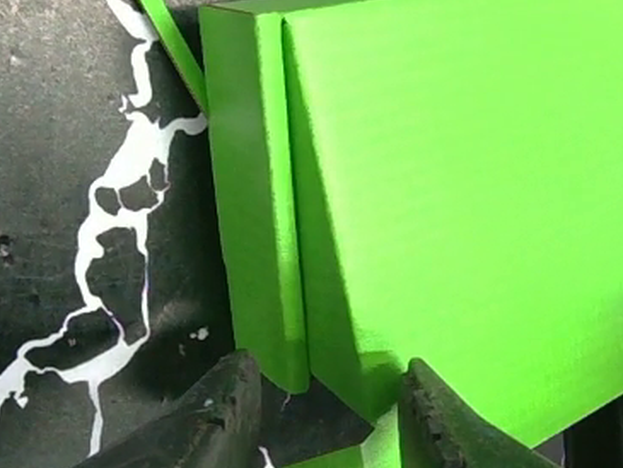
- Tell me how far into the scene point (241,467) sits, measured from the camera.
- ~121 mm
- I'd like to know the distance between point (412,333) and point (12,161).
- ~83 mm
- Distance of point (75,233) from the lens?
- ~151 mm
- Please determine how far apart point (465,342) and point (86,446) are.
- ~86 mm
